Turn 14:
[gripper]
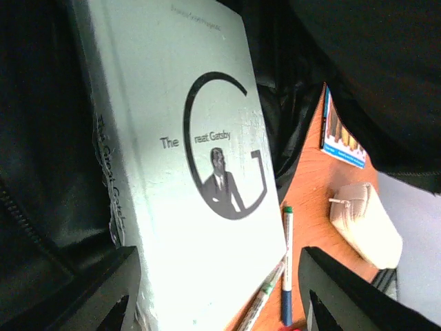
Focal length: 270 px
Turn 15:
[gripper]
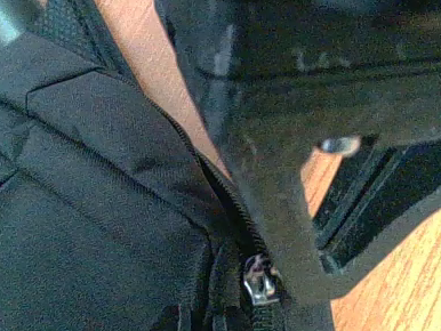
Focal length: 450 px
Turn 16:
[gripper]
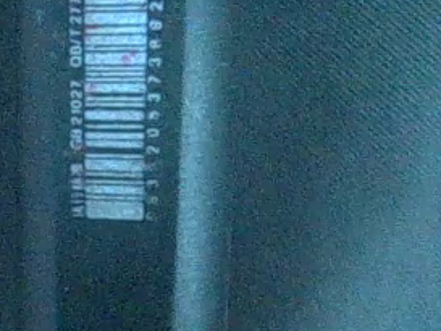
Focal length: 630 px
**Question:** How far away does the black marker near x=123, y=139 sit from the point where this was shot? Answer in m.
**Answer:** Approximately 0.084 m.

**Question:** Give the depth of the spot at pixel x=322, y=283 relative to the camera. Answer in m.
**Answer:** Approximately 0.120 m.

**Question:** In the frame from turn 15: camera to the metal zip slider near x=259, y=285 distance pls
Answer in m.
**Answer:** Approximately 0.123 m.

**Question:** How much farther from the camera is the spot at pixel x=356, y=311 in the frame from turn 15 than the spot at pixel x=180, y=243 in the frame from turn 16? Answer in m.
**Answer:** 0.084 m.

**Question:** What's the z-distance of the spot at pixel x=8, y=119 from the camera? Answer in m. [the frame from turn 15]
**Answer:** Approximately 0.200 m.

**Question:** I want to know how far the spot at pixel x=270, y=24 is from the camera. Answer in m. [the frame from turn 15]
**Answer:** Approximately 0.047 m.

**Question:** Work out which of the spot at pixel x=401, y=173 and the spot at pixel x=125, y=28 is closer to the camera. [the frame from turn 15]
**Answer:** The spot at pixel x=401, y=173.

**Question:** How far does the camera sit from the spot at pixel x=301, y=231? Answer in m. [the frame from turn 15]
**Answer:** Approximately 0.085 m.

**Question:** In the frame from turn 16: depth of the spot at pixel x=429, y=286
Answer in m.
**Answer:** Approximately 0.129 m.

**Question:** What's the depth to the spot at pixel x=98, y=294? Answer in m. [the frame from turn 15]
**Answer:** Approximately 0.165 m.

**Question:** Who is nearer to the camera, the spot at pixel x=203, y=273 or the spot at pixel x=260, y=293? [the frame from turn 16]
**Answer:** The spot at pixel x=203, y=273.

